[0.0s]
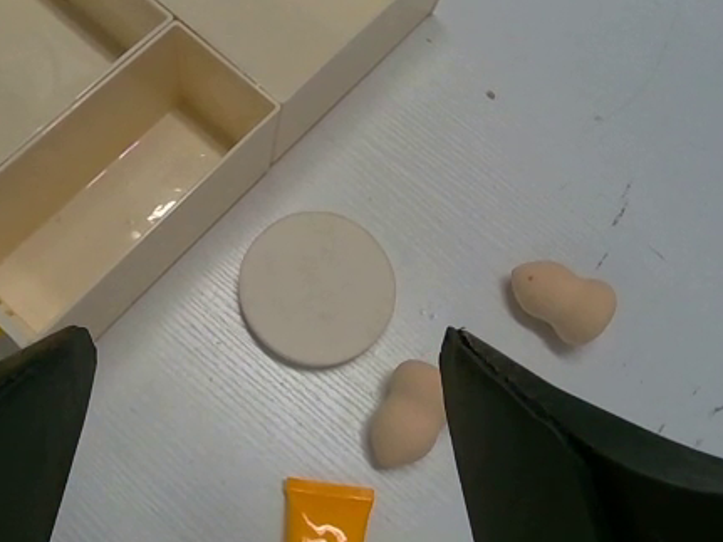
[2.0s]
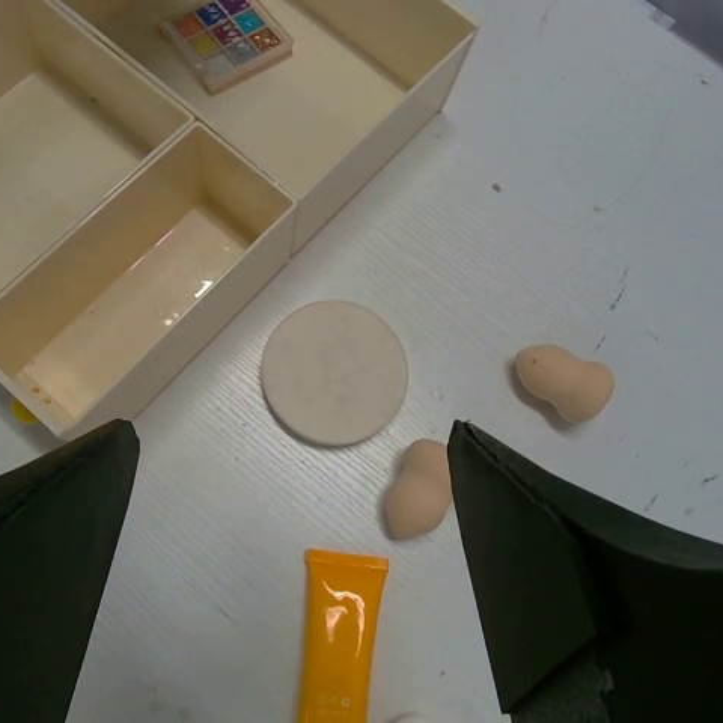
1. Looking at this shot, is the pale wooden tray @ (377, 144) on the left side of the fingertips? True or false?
False
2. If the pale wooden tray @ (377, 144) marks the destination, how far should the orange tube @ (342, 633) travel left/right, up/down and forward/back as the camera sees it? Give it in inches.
Right 0.9 inches; up 10.9 inches; forward 1.5 inches
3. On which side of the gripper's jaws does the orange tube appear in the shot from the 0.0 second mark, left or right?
Right
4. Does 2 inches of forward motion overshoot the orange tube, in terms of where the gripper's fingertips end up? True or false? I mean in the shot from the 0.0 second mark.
True
